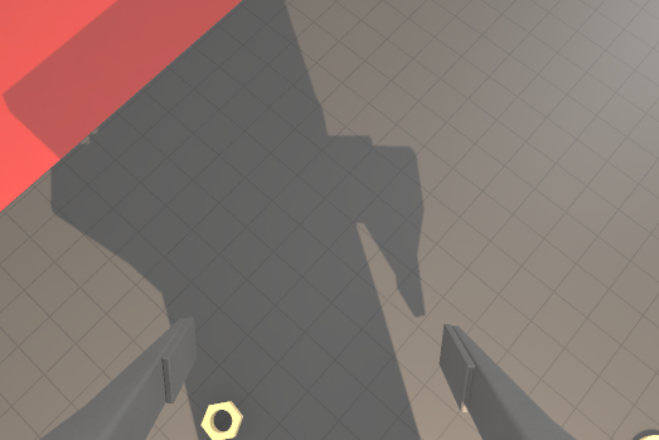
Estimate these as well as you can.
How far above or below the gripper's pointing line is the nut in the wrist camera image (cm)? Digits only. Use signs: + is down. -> 3.3
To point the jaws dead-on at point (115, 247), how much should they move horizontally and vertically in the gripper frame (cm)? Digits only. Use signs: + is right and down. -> (-8.6, -2.3)
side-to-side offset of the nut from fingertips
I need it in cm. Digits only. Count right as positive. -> -3.9
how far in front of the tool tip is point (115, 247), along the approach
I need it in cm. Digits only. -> 3.7
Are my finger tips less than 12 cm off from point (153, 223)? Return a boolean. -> True
